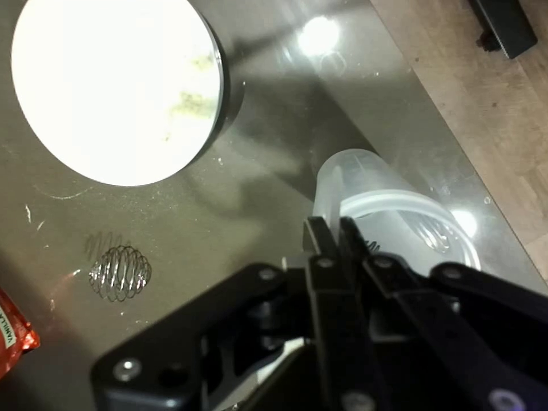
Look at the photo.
> How far off is the spot at pixel (103, 113) from whoever took this picture, in mm? Spell it out.
three hundred twenty-two millimetres
> Which is nearest the camera out of the spot at pixel (6, 47) and the spot at pixel (95, 122)?
the spot at pixel (95, 122)
> Are the camera and the spot at pixel (360, 26) separated by more than 800 millimetres? Answer yes or no.
no
> Depth reading at the spot at pixel (350, 37), in mm? Spell it out.
three hundred fifty-seven millimetres
